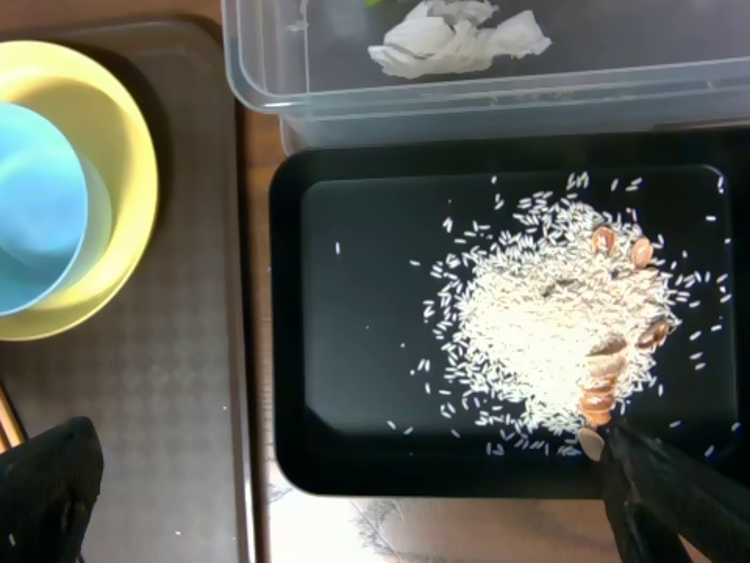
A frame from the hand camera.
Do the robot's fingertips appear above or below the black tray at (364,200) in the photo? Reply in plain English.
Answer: In the photo, the robot's fingertips are below the black tray at (364,200).
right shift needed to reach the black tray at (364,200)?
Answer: yes
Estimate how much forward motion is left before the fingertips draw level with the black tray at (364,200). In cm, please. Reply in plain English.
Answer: Roughly 23.1 centimeters ahead of the tips.
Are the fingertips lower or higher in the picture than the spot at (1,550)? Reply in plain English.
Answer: The fingertips are higher in the picture.
